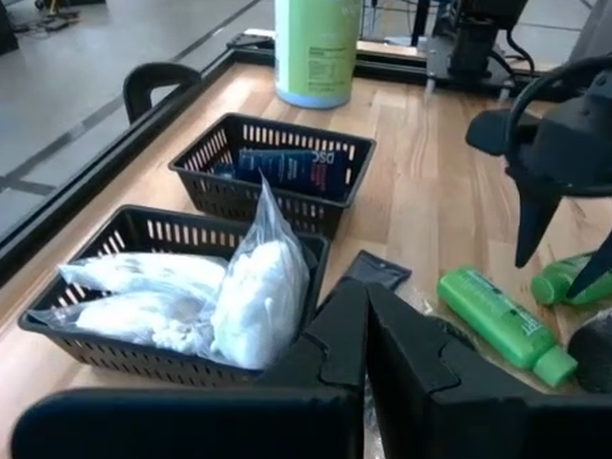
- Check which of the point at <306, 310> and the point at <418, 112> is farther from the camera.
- the point at <418, 112>
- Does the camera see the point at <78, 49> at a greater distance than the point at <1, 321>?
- yes
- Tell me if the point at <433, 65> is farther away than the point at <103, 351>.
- yes
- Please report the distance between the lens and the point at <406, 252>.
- 36.0 centimetres
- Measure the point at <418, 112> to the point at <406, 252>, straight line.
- 28.5 centimetres
